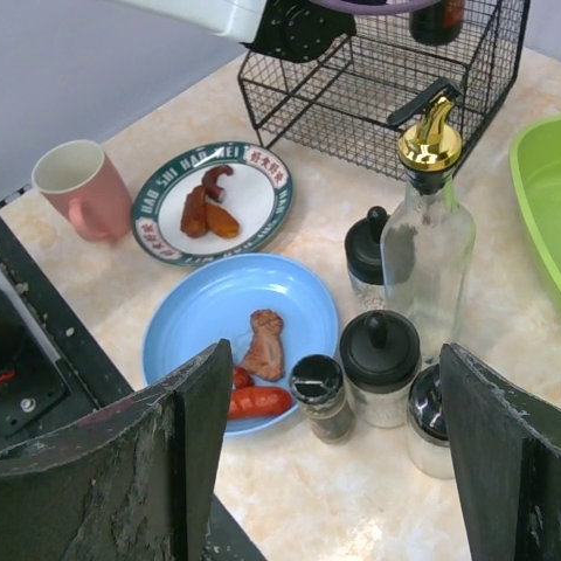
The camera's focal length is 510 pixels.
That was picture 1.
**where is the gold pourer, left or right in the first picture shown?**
right

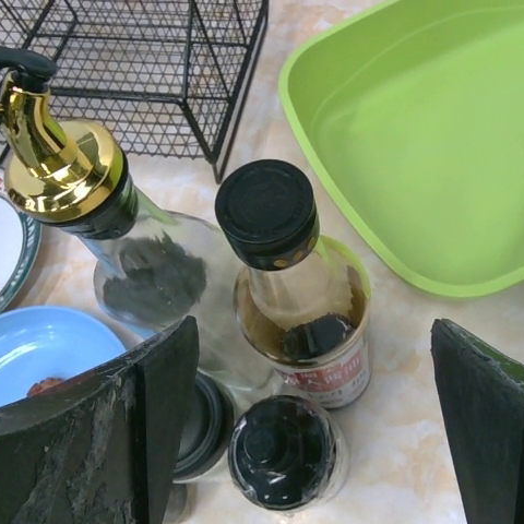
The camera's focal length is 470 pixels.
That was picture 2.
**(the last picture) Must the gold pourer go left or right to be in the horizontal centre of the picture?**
right

